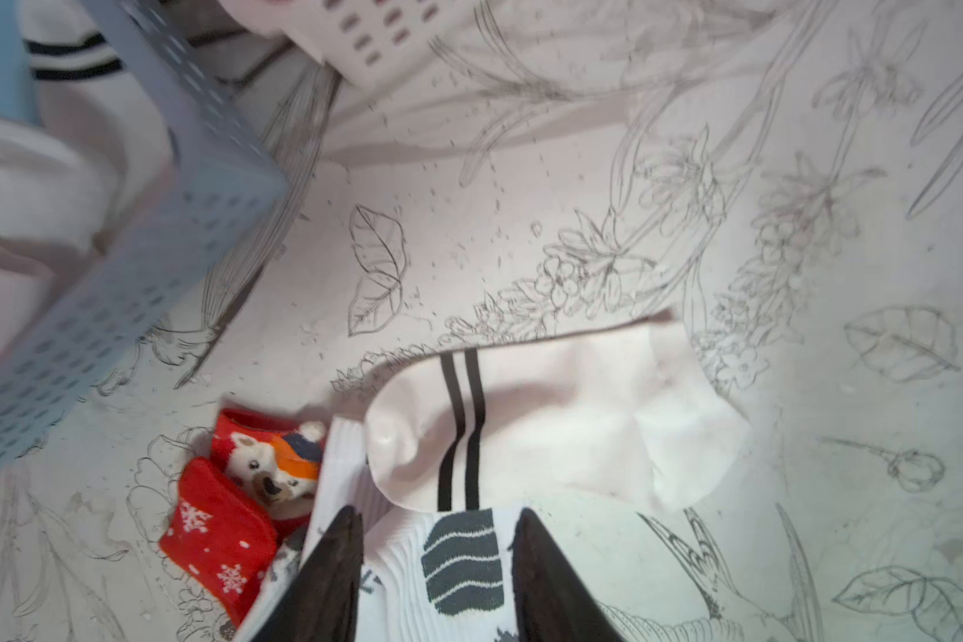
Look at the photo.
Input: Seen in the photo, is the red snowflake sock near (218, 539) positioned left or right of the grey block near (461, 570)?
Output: left
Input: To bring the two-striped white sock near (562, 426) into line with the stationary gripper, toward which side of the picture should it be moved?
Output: left
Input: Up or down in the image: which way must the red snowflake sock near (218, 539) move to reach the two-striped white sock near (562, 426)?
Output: up
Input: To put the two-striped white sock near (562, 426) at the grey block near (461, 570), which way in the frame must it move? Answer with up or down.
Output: down
